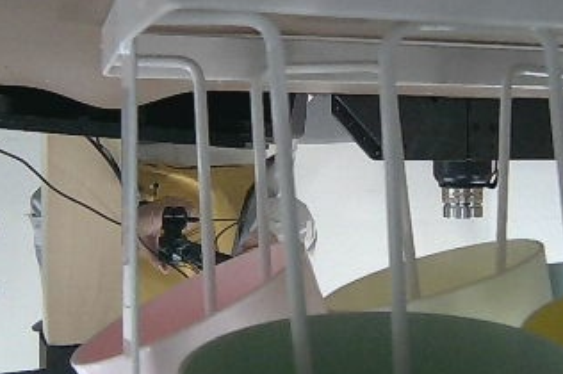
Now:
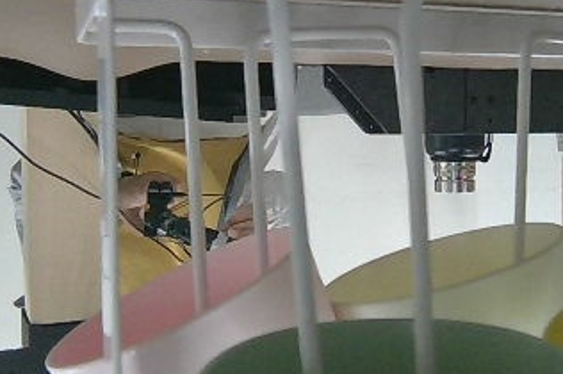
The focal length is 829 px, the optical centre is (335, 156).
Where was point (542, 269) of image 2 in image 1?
[521, 277]
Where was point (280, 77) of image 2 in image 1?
[276, 105]
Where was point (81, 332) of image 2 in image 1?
[102, 336]
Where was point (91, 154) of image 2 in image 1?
[109, 179]
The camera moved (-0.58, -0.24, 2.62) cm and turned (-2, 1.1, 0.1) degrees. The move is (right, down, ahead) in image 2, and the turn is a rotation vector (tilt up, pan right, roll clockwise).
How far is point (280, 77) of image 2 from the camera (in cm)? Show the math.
In image 1: (276, 105)
Lens distortion: small
With the camera's turn undone = (276, 105) rotated by (2, -1.1, -0.1) degrees = (260, 76)
Disparity in x = 260 − 280 = -20 px
Pixels from centre = 260 − 335 = -75 px
Depth = (focal length × move right − pixels from centre × move ahead) ÷ disparity = (829 × (-0.58) − (-75) × 2.62) ÷ (-20) = (-480.82 − (-196.5)) ÷ (-20) = -284.32 ÷ (-20) = 14.2 cm
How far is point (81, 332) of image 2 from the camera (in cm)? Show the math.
In image 1: (102, 336)
Lens distortion: small
With the camera's turn undone = (102, 336) rotated by (2, -1.1, -0.1) degrees = (87, 307)
Disparity in y = 307 − 332 = -25 px
Pixels from centre = 307 − 156 = 151 px
Depth = (focal length × move down − pixels from centre × move ahead) ÷ disparity = (829 × (-0.24) − 151 × 2.62) ÷ (-25) = (-198.96 − 395.62) ÷ (-25) = -594.58 ÷ (-25) = 23.8 cm
